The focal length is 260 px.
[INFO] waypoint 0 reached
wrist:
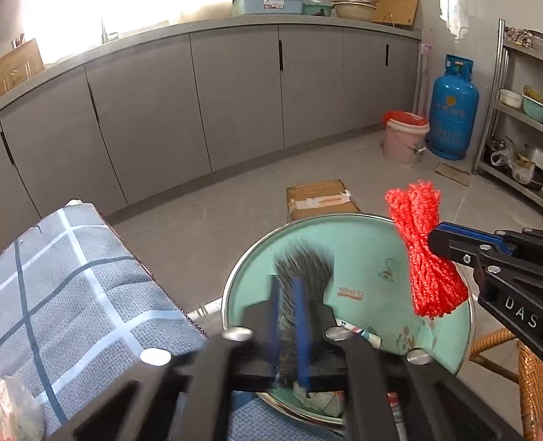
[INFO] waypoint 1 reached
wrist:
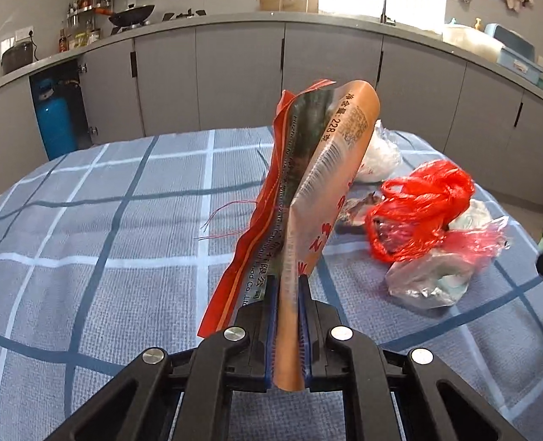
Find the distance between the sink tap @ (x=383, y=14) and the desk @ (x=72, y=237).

About 1663mm.

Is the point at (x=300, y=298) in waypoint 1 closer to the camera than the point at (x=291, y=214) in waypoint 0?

Yes.

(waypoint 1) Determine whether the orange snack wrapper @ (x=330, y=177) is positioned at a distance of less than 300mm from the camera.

Yes.

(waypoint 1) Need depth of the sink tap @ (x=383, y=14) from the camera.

About 1036mm.

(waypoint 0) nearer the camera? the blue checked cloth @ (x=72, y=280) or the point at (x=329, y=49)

The blue checked cloth @ (x=72, y=280).

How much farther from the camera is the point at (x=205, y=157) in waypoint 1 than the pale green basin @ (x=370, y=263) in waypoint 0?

63mm.

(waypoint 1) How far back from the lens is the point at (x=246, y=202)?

About 282mm.

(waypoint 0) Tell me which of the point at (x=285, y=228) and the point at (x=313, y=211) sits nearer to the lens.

The point at (x=285, y=228).

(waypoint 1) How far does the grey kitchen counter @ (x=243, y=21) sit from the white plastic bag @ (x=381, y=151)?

About 1017mm.

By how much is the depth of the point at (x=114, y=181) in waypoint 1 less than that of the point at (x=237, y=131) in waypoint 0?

834mm.

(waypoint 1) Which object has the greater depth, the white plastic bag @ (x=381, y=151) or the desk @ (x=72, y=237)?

The white plastic bag.

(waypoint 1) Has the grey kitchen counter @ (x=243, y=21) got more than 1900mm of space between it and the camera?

No.

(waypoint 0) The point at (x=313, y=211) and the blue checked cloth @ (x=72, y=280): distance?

About 682mm.

